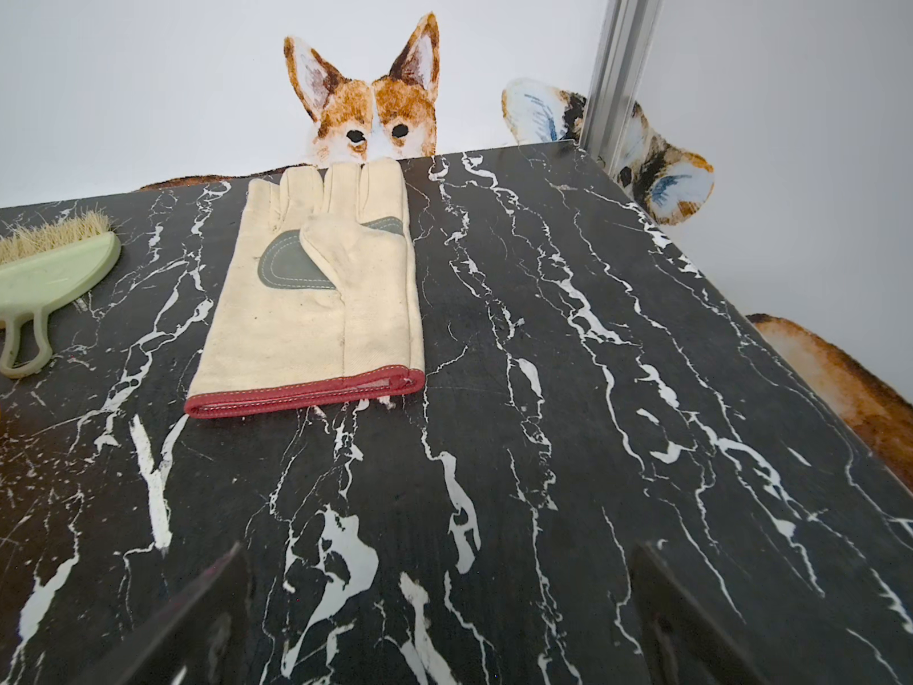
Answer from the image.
Question: If image x increased to the left instead, would the x of the glove at column 314, row 336 minus the x of the small green brush at column 1, row 286 be negative or positive?
Answer: Negative.

Question: Seen from the camera, does reaching the small green brush at column 1, row 286 from its right put the hand between the glove at column 314, row 336 and the small green brush at column 1, row 286?
Answer: Yes.

